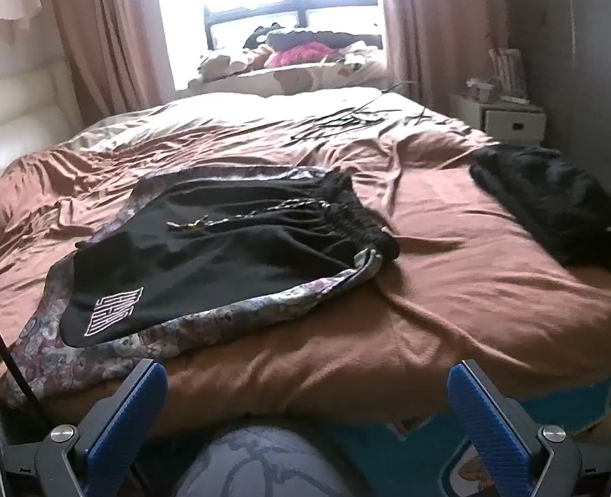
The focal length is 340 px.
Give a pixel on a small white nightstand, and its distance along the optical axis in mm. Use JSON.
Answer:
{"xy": [502, 119], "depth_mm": 1376}

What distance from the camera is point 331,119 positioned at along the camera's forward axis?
1.068m

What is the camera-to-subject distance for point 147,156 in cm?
109.2

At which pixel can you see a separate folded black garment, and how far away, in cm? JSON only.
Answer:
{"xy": [562, 209], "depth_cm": 37.5}

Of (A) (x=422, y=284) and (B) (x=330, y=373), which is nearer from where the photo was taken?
(B) (x=330, y=373)

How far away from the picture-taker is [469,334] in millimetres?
287

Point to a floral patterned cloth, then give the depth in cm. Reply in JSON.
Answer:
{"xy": [55, 362], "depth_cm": 29.8}

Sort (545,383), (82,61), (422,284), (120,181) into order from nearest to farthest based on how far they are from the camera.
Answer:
(545,383) → (422,284) → (120,181) → (82,61)

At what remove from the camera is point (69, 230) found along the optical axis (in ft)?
2.264

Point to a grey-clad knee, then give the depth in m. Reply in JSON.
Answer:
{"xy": [268, 493], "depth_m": 0.207}

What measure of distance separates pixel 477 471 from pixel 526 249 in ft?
0.978

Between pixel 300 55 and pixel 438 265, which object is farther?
pixel 300 55

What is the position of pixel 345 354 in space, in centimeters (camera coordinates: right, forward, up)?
(3.5, 28.7, -9.1)

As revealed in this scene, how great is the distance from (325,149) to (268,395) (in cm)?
62.2

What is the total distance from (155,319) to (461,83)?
191.8 centimetres

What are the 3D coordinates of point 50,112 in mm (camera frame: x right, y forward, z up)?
(-1491, 1518, 831)

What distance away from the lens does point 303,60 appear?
182.5 cm

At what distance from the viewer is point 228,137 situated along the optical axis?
107.9 cm

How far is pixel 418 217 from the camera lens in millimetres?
497

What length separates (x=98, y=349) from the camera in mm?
304

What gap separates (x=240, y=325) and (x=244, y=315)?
11mm
